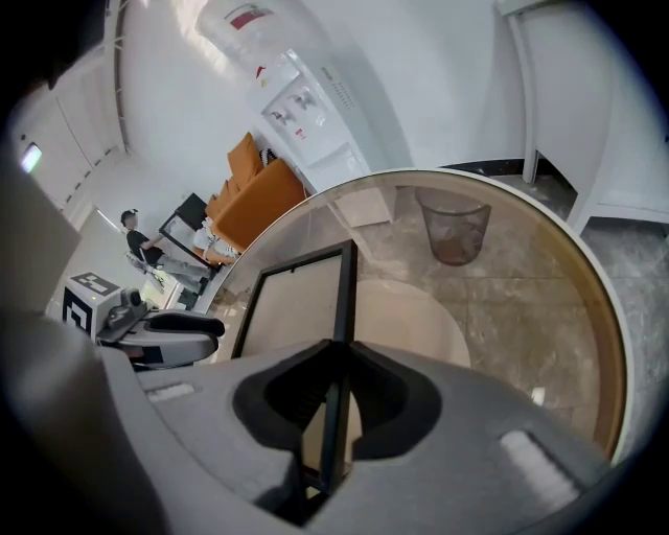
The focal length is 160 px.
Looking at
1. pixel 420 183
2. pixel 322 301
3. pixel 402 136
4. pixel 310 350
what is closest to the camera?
pixel 310 350

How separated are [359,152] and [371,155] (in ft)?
0.37

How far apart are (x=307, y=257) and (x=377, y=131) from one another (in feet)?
2.91

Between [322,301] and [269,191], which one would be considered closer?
[322,301]

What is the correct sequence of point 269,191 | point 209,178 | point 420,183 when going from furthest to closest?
point 209,178
point 269,191
point 420,183

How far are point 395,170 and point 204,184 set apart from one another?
2.24 metres

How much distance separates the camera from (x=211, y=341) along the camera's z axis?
122mm

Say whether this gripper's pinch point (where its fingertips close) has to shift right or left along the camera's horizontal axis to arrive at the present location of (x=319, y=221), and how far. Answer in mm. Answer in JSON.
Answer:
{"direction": "left", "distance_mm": 41}

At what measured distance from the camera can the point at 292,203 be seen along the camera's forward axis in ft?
3.57

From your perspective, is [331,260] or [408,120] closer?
[331,260]

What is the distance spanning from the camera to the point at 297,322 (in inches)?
5.37

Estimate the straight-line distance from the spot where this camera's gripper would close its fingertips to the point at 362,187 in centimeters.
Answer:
25.3

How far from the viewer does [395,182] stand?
229 millimetres

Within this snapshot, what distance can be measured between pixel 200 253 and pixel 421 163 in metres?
2.63

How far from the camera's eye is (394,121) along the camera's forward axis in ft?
2.00

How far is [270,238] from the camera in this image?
36.4 centimetres

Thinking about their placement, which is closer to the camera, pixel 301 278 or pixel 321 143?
pixel 301 278

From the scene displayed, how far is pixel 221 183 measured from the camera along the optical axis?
1.36 meters

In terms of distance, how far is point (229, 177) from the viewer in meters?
1.25

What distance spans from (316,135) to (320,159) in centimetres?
9.9

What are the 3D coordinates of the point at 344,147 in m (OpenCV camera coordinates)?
(0.015, -0.438, 0.528)

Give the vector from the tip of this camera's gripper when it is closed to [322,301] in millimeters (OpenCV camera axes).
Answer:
(-9, -18, 30)

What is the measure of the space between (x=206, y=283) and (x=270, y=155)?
6.911 ft

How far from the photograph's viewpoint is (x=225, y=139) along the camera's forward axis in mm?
900

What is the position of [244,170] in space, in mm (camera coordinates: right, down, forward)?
(-706, -670, 959)

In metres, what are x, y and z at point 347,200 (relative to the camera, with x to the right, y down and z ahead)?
(0.014, -0.123, 0.301)
